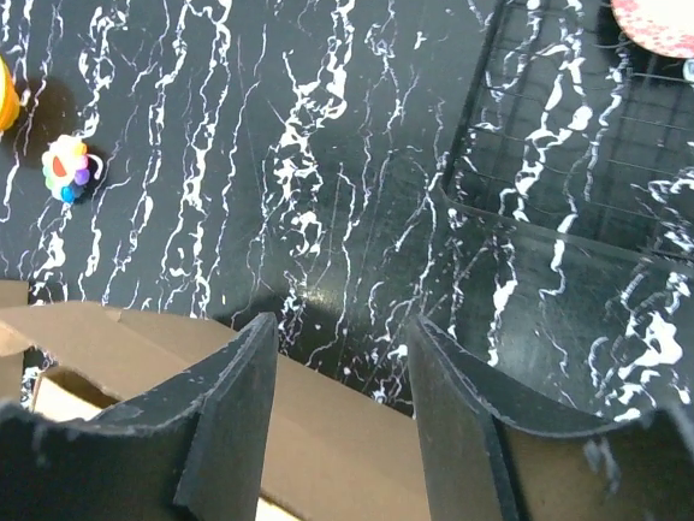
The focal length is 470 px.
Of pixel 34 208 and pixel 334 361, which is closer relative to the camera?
pixel 334 361

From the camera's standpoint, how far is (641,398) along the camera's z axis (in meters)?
0.37

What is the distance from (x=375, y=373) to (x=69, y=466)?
398 millimetres

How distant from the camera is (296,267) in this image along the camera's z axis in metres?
0.45

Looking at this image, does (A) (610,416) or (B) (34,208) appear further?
(B) (34,208)

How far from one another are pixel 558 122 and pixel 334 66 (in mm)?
212

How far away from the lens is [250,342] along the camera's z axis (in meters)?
0.11

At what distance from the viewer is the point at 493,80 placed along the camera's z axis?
1.363ft

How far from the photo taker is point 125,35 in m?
0.52

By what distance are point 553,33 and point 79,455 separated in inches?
18.36

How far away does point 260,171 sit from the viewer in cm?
47.0

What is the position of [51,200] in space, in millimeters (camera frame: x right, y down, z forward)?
(-340, -69, 537)

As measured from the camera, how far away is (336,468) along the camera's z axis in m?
0.26

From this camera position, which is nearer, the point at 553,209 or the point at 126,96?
the point at 553,209

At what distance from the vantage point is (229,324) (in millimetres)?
469

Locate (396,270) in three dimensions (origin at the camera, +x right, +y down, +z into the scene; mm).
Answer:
(45, 9, 429)

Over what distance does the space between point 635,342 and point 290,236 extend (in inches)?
12.25

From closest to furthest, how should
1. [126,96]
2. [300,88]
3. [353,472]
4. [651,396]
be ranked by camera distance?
[353,472]
[651,396]
[300,88]
[126,96]

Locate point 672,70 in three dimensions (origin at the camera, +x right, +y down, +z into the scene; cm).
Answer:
(26.5, -15.4, 37.9)

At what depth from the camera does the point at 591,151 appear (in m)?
0.39

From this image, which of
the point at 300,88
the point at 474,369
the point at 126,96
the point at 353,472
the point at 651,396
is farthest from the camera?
the point at 126,96

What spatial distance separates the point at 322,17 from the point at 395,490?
421mm

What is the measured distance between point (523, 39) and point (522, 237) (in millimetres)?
175
